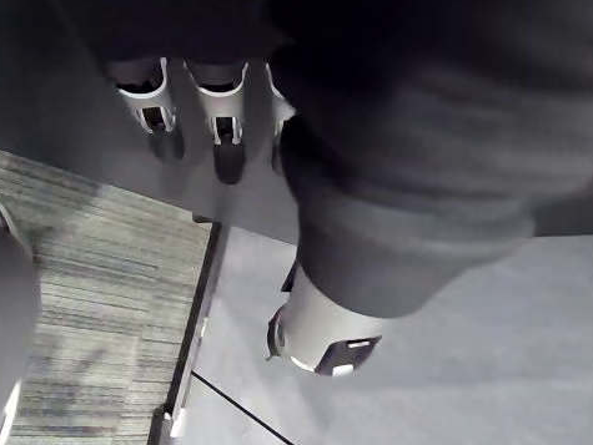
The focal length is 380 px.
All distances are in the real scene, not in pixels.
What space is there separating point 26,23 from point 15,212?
471mm

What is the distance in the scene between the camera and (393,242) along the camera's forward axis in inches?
2.63

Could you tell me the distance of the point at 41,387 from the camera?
1.743 feet

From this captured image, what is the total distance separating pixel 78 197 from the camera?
558mm

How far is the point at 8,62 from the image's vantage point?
0.175m

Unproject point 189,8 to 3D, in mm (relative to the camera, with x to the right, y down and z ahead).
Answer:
(-19, -38, 67)

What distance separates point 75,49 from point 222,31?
0.422ft

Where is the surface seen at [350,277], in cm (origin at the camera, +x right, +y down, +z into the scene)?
(1.1, 1.2, 8.1)

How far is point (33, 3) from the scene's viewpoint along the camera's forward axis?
13.8cm

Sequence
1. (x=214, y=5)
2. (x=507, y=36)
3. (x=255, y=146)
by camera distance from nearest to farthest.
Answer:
(x=507, y=36), (x=214, y=5), (x=255, y=146)

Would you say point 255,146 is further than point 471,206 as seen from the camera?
Yes

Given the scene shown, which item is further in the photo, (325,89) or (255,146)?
(255,146)

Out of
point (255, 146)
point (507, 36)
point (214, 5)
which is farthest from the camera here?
point (255, 146)

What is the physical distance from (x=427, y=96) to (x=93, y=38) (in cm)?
7.4

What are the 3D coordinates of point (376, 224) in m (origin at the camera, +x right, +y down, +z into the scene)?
(0.014, 0.001, 0.066)

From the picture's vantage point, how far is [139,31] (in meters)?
0.076

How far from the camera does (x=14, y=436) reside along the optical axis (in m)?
0.515

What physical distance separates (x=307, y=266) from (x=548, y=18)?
61 mm

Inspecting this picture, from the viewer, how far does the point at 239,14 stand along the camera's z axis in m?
0.064

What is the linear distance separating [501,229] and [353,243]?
0.078 feet

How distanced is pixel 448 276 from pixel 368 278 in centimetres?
1.6

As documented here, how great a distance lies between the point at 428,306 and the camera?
30.9 cm
